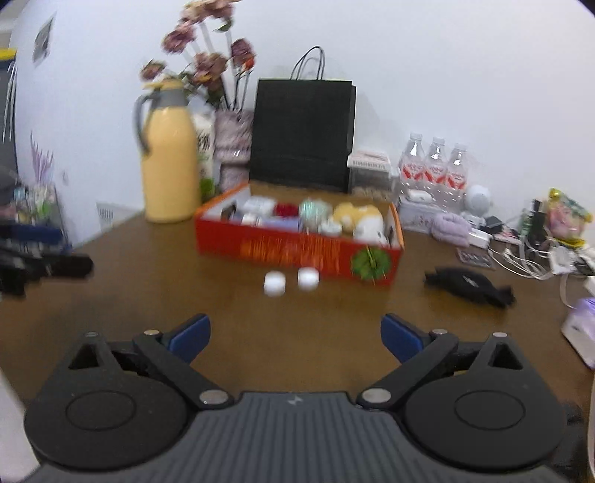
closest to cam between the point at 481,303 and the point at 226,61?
The point at 481,303.
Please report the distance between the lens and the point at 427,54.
52.7 centimeters.
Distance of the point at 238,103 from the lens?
66.2 centimeters.
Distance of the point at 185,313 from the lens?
32.2 centimeters.
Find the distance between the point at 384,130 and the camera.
66.1 centimeters.
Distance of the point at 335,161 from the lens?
63.1 centimeters.
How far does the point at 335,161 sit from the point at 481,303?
44.6 centimeters.
